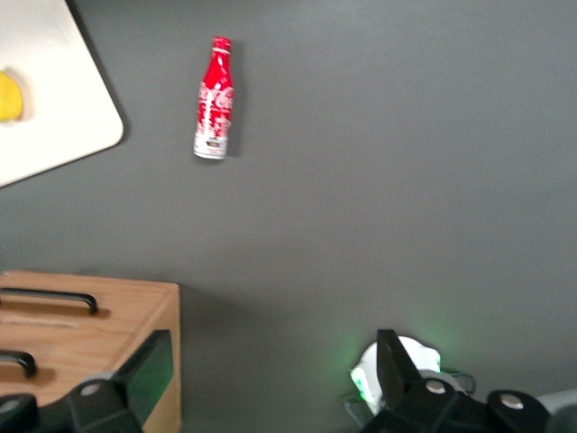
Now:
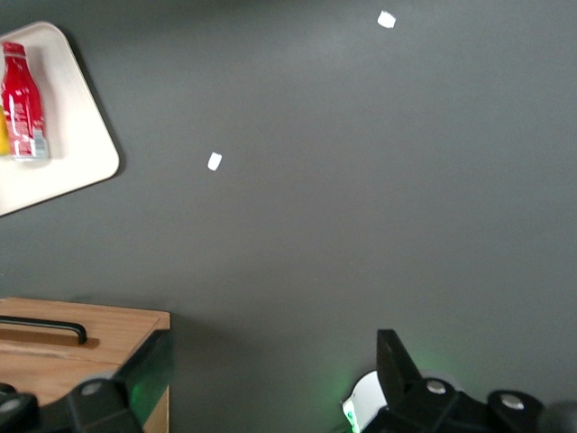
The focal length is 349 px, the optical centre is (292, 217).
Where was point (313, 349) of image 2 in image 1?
[322, 319]
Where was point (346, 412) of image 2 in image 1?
[355, 379]
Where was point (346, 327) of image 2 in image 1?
[356, 296]
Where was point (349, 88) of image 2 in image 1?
[363, 50]
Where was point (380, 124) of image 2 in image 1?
[395, 88]
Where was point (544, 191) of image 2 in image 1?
[558, 159]
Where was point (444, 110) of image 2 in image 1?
[460, 74]
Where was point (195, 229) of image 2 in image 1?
[203, 199]
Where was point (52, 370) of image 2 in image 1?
[66, 339]
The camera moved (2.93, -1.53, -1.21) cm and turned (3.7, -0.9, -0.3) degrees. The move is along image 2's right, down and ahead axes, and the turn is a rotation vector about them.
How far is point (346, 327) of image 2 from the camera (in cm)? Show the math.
In image 1: (356, 296)
Lens distortion: small
Without the rotation = (356, 296) rotated by (-3.7, 0.9, 0.3) degrees = (362, 321)
Parallax in x = 362 - 346 = 16 px
Pixels from centre = 362 - 292 = 70 px
Depth = (focal length * move right - pixels from centre * move ahead) / parallax = (349 * 2.93 - 70 * (-1.21)) / 16 = (1022.57 - (-84.7)) / 16 = 1107.27 / 16 = 69.2 cm
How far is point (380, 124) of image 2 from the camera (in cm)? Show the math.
In image 1: (395, 88)
Lens distortion: small
Without the rotation = (395, 88) rotated by (-3.7, 0.9, 0.3) degrees = (399, 113)
Parallax in x = 399 - 380 = 19 px
Pixels from centre = 399 - 292 = 107 px
Depth = (focal length * move right - pixels from centre * move ahead) / parallax = (349 * 2.93 - 107 * (-1.21)) / 19 = (1022.57 - (-129.47)) / 19 = 1152.04 / 19 = 60.6 cm
